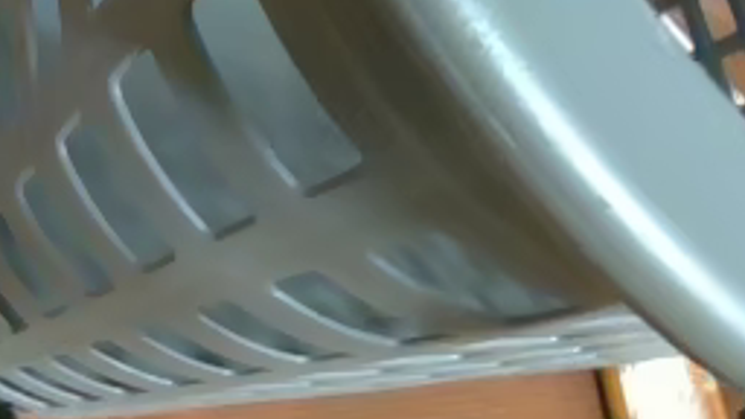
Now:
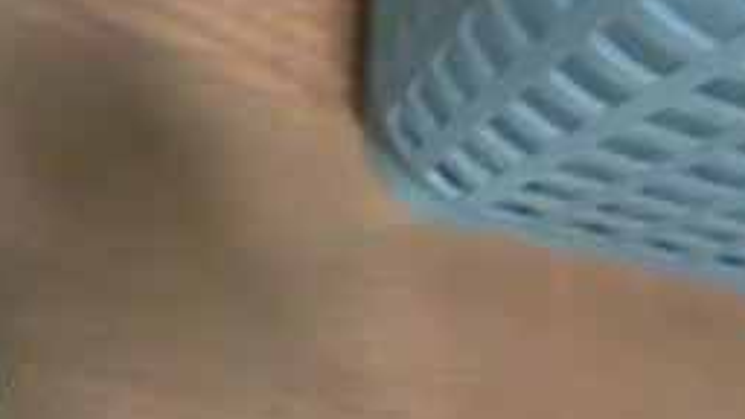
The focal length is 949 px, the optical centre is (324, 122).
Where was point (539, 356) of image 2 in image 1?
out of view
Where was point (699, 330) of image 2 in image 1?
out of view
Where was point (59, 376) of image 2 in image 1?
out of view
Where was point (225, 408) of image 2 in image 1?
out of view
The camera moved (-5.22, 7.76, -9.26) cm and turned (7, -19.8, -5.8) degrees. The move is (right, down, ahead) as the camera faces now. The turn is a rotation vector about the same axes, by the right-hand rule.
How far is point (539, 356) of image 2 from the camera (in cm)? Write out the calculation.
Match in image 1: out of view, so can't triangulate
Estimated depth ~ 38.9 cm
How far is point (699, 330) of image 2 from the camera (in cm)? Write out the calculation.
Match in image 1: out of view, so can't triangulate
Estimated depth ~ 43.0 cm
